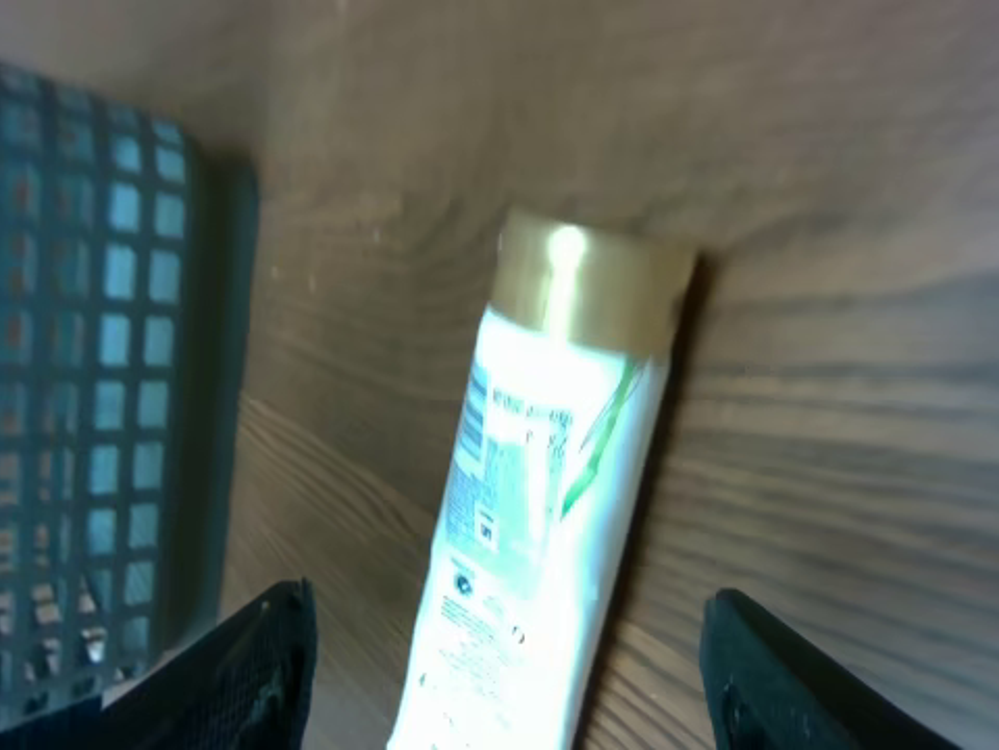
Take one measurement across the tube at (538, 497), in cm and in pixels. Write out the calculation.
Actual size ≈ 5.4 cm
Edge pixels: (447, 477), (630, 519)
Size in the image = sqrt((630 - 447)^2 + (519 - 477)^2) = 188 px
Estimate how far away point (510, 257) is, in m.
0.174
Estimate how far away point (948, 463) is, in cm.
13.5
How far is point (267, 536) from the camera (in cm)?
38.2
